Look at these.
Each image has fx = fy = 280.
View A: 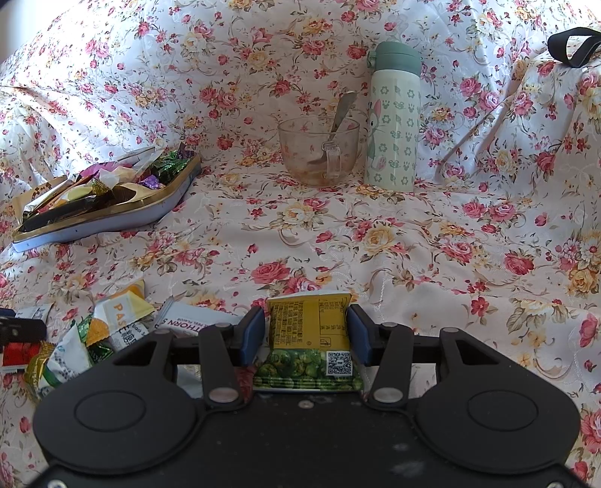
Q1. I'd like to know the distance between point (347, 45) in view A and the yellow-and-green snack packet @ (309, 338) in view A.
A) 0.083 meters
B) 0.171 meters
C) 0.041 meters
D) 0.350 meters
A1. D) 0.350 meters

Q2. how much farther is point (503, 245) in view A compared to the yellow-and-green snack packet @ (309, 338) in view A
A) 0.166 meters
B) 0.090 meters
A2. B) 0.090 meters

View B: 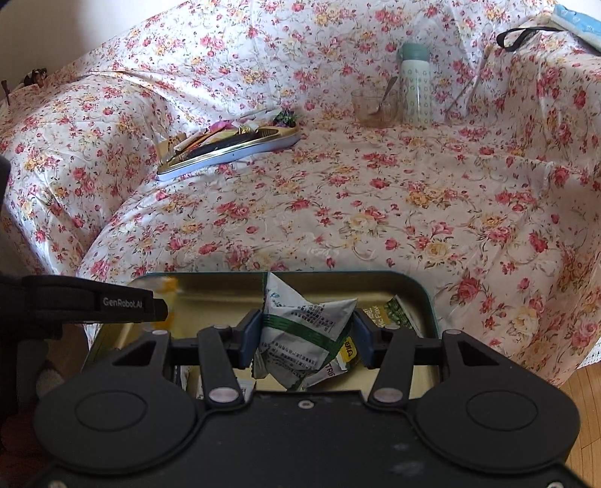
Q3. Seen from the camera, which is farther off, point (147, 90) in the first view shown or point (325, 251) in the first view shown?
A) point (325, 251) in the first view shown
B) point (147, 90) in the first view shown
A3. B) point (147, 90) in the first view shown

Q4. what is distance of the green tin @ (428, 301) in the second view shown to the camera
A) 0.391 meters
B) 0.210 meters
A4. B) 0.210 meters

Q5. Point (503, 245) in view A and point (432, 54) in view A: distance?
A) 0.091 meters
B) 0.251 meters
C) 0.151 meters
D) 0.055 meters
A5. B) 0.251 meters

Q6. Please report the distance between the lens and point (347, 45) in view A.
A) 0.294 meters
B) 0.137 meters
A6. A) 0.294 meters

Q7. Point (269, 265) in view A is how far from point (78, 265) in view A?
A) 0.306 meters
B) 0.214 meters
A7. B) 0.214 meters

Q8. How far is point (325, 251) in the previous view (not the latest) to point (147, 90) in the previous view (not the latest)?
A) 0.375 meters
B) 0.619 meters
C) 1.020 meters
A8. A) 0.375 meters

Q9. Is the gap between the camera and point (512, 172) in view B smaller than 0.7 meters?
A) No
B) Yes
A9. B) Yes

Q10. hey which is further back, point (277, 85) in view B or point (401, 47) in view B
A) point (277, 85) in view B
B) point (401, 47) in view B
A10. A) point (277, 85) in view B

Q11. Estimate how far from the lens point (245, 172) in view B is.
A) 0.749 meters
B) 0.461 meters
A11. B) 0.461 meters

